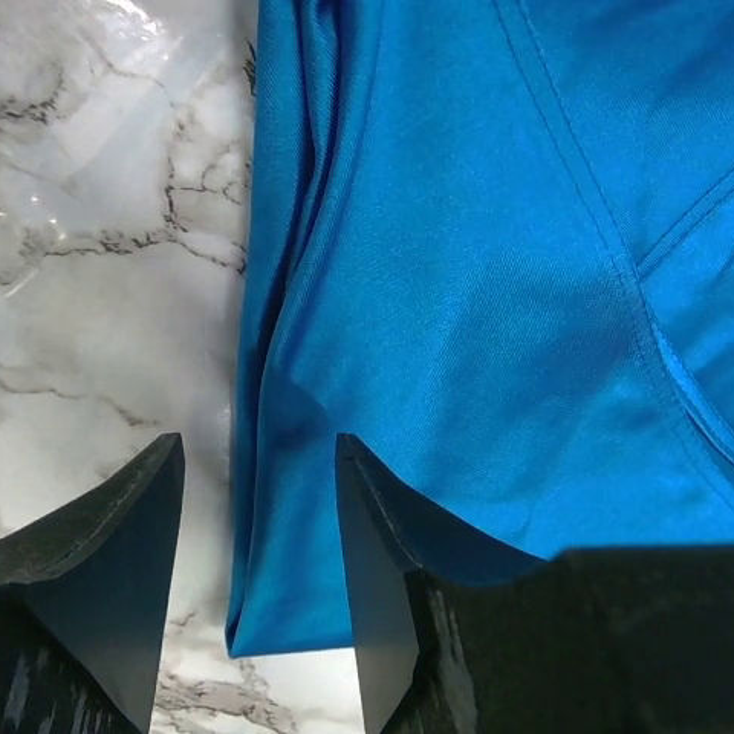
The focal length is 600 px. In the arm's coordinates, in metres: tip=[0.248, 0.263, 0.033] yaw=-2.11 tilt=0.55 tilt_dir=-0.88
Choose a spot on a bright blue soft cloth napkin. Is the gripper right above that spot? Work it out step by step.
Bright blue soft cloth napkin: pixel (508, 266)
Going straight down, the gripper lands at: (249, 424)
Error right in the image: about 0.071 m
Error up in the image: about 0.040 m
Image right, in the arm's axes = (cos(yaw), sin(yaw)) = (cos(-2.11), sin(-2.11)) = (-0.513, -0.858)
Image up, in the arm's axes = (-sin(yaw), cos(yaw)) = (0.858, -0.513)
Move = error right * image right + error up * image up = 0.071 * (-0.513, -0.858) + 0.040 * (0.858, -0.513) = (-0.002, -0.081) m
Goal = tip + move = (0.248, 0.263) + (-0.002, -0.081) = (0.246, 0.182) m
Length of the move = sqrt((-0.002)^2 + (-0.081)^2) = 0.081 m
Lined up (within 0.02 m)? 0.081 >= 0.02, so no
